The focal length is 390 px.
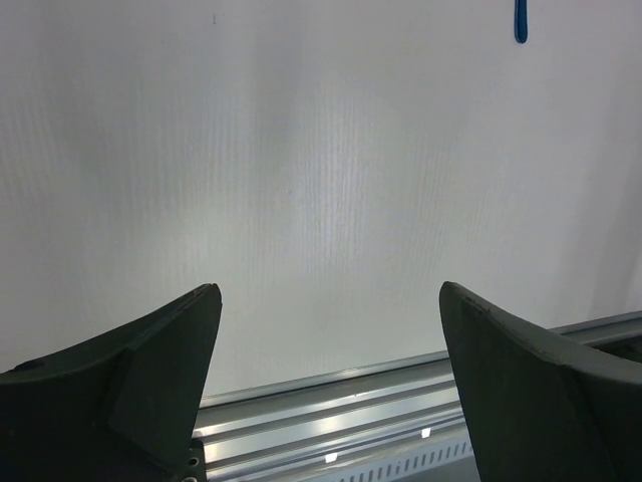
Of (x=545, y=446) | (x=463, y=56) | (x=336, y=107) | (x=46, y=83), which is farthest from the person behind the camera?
(x=463, y=56)

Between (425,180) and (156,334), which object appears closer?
(156,334)

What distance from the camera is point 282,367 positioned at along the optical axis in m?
0.33

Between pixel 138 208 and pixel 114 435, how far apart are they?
0.20m

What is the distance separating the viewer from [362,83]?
0.27 metres

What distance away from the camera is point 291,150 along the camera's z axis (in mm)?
272

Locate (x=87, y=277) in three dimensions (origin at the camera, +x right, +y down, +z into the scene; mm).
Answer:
(-156, 24, 255)

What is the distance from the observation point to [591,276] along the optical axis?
43.4 cm

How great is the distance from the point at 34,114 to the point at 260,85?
129mm

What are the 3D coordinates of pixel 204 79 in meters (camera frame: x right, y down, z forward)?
(-0.075, -0.099, 0.240)

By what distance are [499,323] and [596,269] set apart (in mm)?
423

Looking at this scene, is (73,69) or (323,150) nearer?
(73,69)

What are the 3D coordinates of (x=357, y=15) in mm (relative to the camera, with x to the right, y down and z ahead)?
(21, -150, 257)

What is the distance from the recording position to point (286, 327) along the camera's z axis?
1.048 feet

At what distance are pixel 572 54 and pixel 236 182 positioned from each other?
29.9 cm

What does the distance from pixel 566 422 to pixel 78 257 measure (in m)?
0.27

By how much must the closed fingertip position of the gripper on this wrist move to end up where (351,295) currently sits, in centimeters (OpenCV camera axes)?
(2.0, 2.6, 18.1)

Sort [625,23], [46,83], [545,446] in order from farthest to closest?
[625,23], [46,83], [545,446]

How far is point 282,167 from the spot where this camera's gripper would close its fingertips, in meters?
0.15

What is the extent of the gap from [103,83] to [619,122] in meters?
0.44

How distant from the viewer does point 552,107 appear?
33.8 centimetres

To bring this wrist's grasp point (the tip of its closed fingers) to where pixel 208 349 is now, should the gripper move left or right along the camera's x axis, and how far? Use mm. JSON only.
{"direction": "left", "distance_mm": 42}

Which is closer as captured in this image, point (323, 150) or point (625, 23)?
point (323, 150)

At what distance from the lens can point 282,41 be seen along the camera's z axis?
248 mm

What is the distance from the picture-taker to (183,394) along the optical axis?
0.11 m

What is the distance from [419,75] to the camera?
0.29m

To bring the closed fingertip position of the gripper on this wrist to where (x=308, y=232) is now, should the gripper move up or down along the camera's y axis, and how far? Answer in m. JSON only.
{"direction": "up", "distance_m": 0.026}
